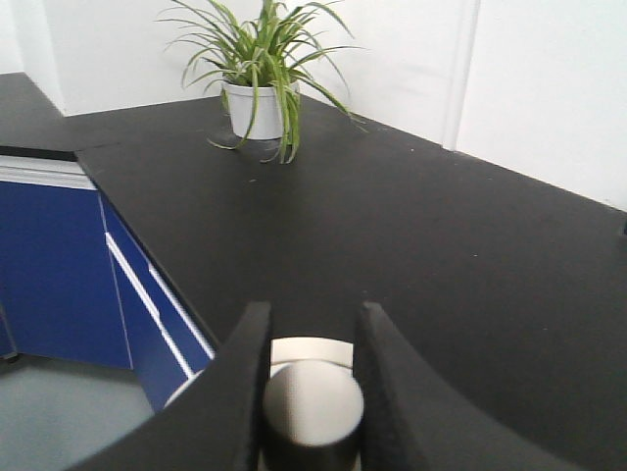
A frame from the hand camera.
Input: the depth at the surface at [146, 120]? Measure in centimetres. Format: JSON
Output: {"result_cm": 129.7}
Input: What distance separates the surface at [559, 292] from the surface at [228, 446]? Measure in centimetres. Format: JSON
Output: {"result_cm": 68.0}
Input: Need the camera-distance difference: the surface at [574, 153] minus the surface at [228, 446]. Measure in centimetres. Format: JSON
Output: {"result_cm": 84.6}
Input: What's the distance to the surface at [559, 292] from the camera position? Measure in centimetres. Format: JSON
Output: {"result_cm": 65.0}
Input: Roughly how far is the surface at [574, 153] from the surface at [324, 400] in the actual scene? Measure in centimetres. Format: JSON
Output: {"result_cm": 96.3}
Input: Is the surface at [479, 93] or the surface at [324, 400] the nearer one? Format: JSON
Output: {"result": "surface at [324, 400]"}
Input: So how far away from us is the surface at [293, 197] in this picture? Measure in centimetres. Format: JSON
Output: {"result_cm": 89.3}
